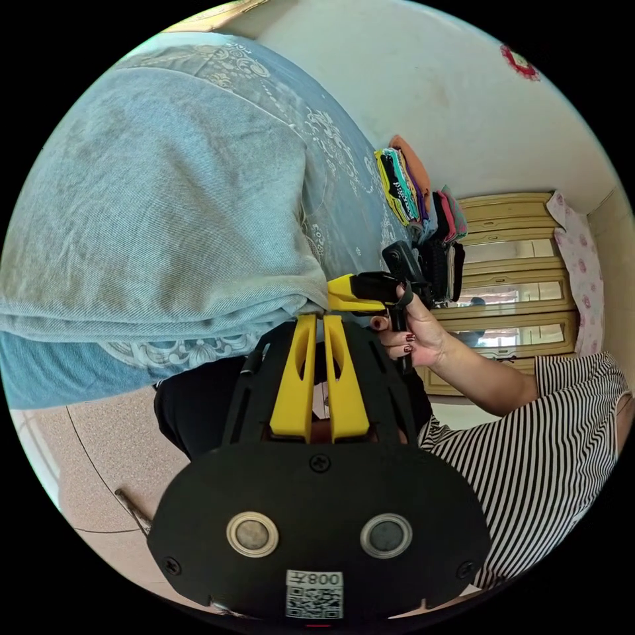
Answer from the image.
### Need the farther of the spot at pixel [283, 397] and the spot at pixel [458, 206] from the camera.
spot at pixel [458, 206]

### Which object has the greater depth, the spot at pixel [380, 423] or the spot at pixel [341, 248]?
spot at pixel [341, 248]

### Which is closer: the spot at pixel [377, 165], the spot at pixel [464, 404]?
spot at pixel [377, 165]

### Give me the direct distance from the spot at pixel [464, 404] to the spot at pixel [377, 165]. Give it in inches. Round it.
90

### how far between the spot at pixel [458, 206] and the spot at pixel [380, 423]
Give it in inches. Round it.
71

